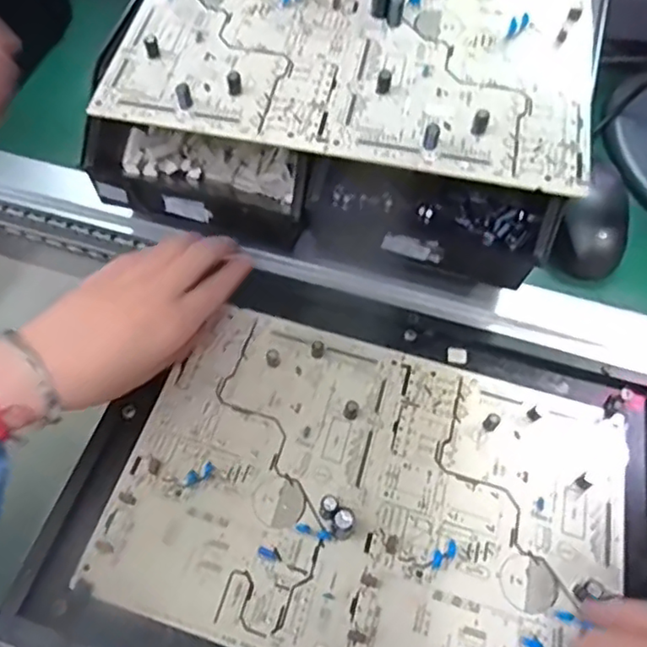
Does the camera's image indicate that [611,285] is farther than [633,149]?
No

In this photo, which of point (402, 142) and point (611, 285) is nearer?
point (402, 142)

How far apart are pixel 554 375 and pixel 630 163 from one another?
7.97 inches

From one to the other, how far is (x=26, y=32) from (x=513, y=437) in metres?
0.535

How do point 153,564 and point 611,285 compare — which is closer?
point 153,564

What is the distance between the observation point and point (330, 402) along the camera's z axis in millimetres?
394

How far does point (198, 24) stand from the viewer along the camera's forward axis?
386mm

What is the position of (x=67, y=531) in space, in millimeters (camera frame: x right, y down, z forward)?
(-144, 117, 335)

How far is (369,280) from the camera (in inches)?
17.59

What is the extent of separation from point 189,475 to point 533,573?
20.3 centimetres

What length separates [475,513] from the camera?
1.192ft

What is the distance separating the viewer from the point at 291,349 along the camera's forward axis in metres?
0.414

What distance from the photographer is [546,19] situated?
39.8 cm

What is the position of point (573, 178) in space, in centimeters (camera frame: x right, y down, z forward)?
(13.6, -7.9, 33.7)

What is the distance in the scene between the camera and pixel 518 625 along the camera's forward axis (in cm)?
33.2

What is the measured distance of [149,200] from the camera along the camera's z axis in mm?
413

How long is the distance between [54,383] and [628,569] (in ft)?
1.085

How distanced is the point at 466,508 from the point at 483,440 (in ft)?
0.148

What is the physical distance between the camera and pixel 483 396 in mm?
405

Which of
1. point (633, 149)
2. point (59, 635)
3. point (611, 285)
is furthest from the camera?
point (633, 149)

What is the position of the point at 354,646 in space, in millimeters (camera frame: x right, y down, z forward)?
(16, 168, 320)

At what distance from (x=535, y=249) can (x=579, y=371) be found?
0.310 ft

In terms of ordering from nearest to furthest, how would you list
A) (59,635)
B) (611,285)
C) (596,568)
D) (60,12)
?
(59,635) < (596,568) < (611,285) < (60,12)
